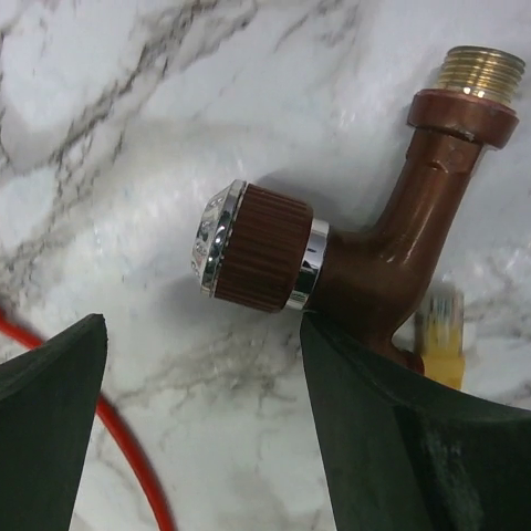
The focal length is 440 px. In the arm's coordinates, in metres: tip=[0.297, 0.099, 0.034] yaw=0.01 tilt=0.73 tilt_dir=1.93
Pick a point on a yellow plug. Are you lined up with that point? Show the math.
Yellow plug: at (440, 314)
Spot straight below the gripper: (221, 308)
Offset right in the picture ~ 0.078 m
Offset up in the picture ~ 0.003 m
Picture right, in the arm's axes = (cos(yaw), sin(yaw)) = (cos(0.01), sin(0.01)) = (1.000, 0.010)
Picture up, in the arm's axes = (-sin(yaw), cos(yaw)) = (-0.010, 1.000)
Move = offset right * picture right + offset up * picture up = 0.078 * (1.000, 0.010) + 0.003 * (-0.010, 1.000) = (0.078, 0.004) m
New position = tip + move = (0.297, 0.099) + (0.078, 0.004) = (0.375, 0.103) m
Length of the move = sqrt(0.078**2 + 0.004**2) = 0.078 m
Lined up (within 0.02 m)? 0.078 >= 0.02, so no
